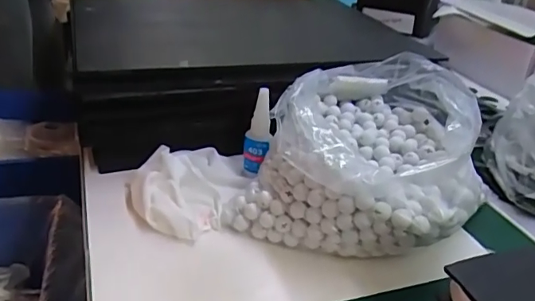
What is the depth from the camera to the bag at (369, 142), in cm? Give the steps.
Opposite edges: (228, 202), (483, 202)
Actual size across the view ~ 27.2 cm
Size in the image = 483 - 228 = 255 px
Focal length ~ 490 px
Depth = focal length * actual size / size in the image = 490 * 27.2 / 255 = 52.3 cm
